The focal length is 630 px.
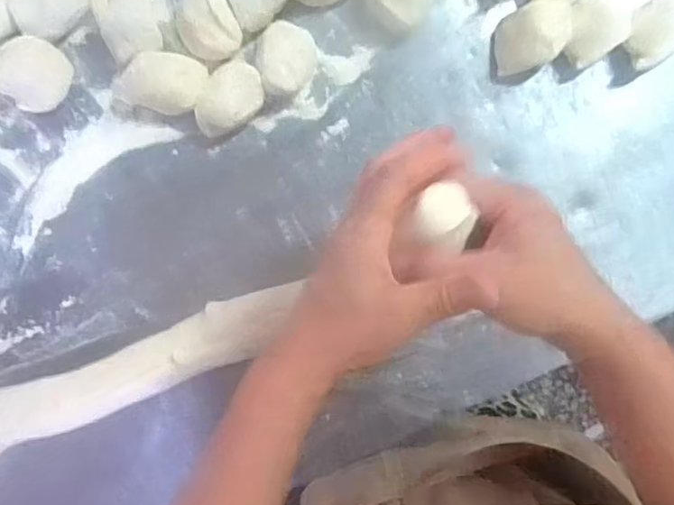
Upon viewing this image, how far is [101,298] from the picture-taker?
49.8 cm

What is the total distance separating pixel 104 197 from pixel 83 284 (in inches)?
2.79

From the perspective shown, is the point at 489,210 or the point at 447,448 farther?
the point at 447,448

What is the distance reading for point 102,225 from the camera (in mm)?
493

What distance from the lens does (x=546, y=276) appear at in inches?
12.17

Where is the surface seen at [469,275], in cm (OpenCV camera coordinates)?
(6.1, 1.1, 29.3)

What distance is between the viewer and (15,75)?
17.93 inches

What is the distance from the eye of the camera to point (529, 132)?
509mm

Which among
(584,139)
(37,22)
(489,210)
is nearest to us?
(489,210)

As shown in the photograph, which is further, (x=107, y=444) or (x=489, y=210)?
(x=107, y=444)

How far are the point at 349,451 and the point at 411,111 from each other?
281mm

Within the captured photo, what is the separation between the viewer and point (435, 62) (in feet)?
1.651

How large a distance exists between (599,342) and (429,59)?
0.283 meters

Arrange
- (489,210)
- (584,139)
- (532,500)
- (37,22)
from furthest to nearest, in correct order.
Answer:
(584,139), (37,22), (532,500), (489,210)

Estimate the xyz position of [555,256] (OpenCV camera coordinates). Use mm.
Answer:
(107, 2, 311)

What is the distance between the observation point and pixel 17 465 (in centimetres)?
49.3

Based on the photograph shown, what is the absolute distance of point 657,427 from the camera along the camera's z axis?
307 mm

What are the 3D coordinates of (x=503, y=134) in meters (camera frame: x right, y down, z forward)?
(0.133, -0.094, 0.509)

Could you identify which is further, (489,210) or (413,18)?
(413,18)

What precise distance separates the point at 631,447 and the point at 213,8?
1.266ft

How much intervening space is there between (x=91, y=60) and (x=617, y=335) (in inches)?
16.28

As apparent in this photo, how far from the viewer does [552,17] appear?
0.467m

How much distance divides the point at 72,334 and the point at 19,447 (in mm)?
95
